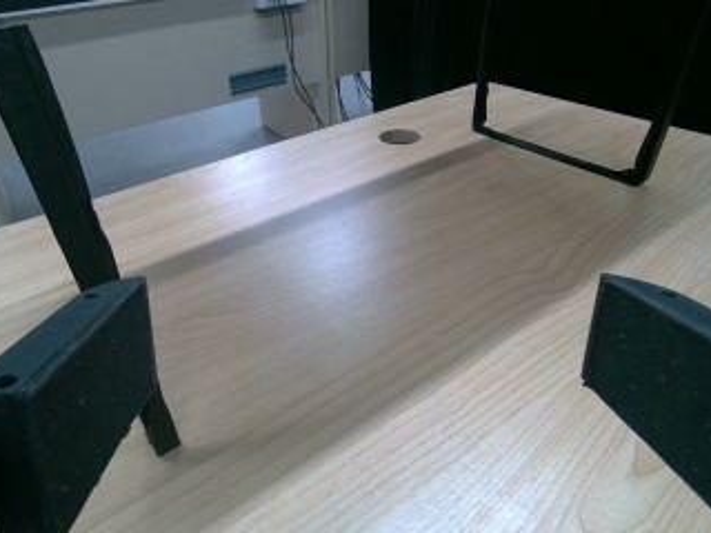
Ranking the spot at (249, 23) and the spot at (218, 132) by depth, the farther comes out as the spot at (218, 132).
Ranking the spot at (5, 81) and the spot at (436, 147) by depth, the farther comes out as the spot at (436, 147).
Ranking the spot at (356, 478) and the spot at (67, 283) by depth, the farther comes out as the spot at (67, 283).
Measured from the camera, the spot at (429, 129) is seven hundred eighty-seven millimetres away.
